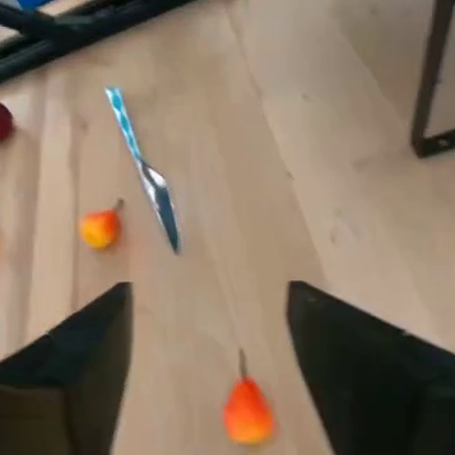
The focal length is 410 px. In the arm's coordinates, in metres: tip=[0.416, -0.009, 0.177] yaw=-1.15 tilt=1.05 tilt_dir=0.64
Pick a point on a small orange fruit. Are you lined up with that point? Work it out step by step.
Small orange fruit: pixel (246, 407)
Going straight down, the gripper lands at: (294, 425)
Gap right in the picture ~ -0.022 m
Gap up in the picture ~ 0.007 m
Picture right, in the arm's axes = (cos(yaw), sin(yaw)) = (cos(-1.15), sin(-1.15)) = (0.408, -0.913)
Picture up, in the arm's axes = (-sin(yaw), cos(yaw)) = (0.913, 0.408)
Move = gap right * picture right + gap up * picture up = -0.022 * (0.408, -0.913) + 0.007 * (0.913, 0.408) = (-0.003, 0.023) m
Target = tip + move = (0.416, -0.009) + (-0.003, 0.023) = (0.413, 0.014) m
Distance to move = sqrt((-0.003)**2 + 0.023**2) = 0.023 m
Lined up (within 0.02 m)? 0.023 >= 0.02, so no
